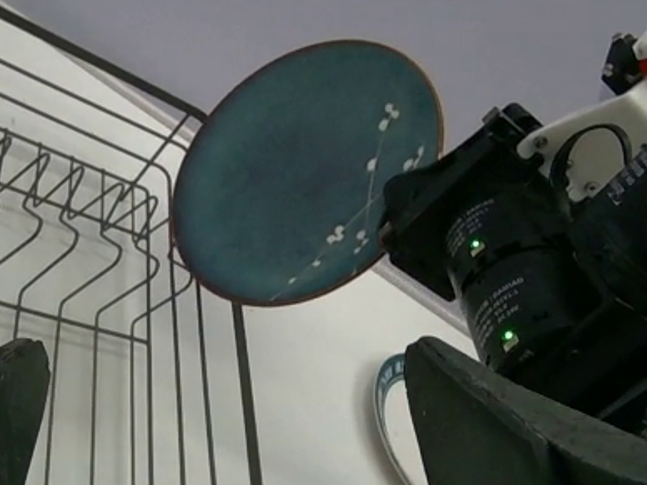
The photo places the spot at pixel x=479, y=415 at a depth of 108 mm.
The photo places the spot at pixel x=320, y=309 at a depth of 720 mm.
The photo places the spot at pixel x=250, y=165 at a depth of 485 mm.
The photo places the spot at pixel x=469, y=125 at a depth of 754 mm.
